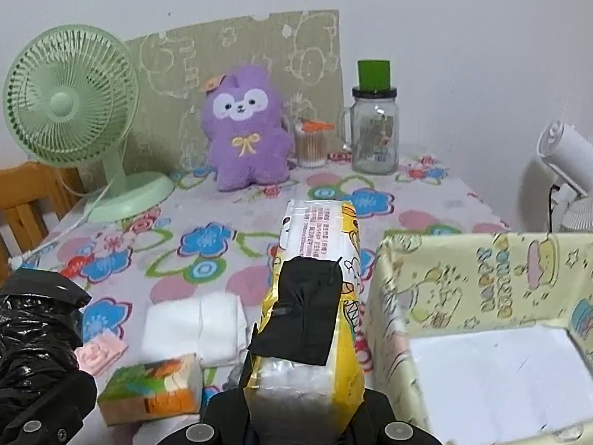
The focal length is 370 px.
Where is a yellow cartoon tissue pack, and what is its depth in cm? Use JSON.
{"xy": [300, 406], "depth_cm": 7.5}
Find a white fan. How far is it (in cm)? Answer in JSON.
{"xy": [584, 196], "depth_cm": 57.1}
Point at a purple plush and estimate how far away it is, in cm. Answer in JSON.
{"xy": [251, 145], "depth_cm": 54.1}
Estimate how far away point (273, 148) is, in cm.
55.2
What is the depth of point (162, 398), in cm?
21.9
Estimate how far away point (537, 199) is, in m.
0.770
